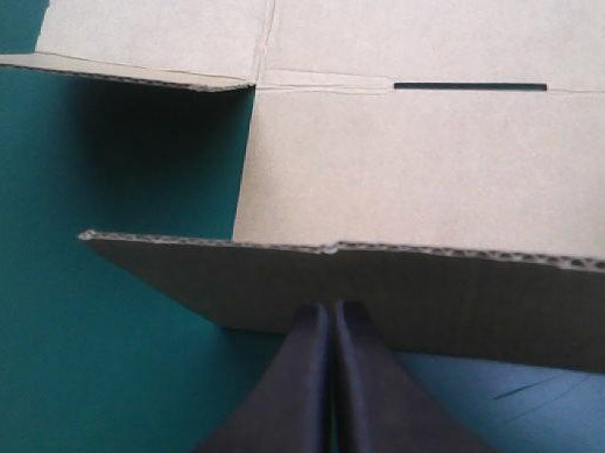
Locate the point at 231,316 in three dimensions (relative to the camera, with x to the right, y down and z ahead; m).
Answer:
(-0.024, 0.030, 0.197)

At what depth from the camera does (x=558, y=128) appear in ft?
0.713

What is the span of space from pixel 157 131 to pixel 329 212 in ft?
0.277

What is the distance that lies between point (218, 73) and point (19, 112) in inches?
3.72

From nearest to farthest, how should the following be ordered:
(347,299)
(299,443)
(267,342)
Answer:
(299,443)
(347,299)
(267,342)

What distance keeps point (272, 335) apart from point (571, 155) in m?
0.132

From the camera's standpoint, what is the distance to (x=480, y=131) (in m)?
0.223

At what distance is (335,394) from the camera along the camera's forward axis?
106mm

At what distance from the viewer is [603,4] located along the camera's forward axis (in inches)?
8.91

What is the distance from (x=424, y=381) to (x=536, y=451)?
0.041 m

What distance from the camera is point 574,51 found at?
0.224 meters

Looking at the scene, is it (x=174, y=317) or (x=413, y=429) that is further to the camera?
(x=174, y=317)

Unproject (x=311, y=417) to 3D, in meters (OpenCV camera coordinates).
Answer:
(0.001, 0.025, 0.078)

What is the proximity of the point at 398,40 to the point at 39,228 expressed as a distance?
0.565 feet

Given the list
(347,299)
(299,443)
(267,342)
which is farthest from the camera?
(267,342)

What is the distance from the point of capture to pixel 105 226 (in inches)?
9.67

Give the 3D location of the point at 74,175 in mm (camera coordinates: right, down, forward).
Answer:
(-99, -22, 254)

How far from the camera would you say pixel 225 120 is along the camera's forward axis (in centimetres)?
24.4

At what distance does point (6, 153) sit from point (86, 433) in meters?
0.128

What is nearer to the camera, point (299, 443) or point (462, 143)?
point (299, 443)

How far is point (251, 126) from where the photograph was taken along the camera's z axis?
0.242m

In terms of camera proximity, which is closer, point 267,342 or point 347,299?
point 347,299

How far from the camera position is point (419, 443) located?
0.070 meters
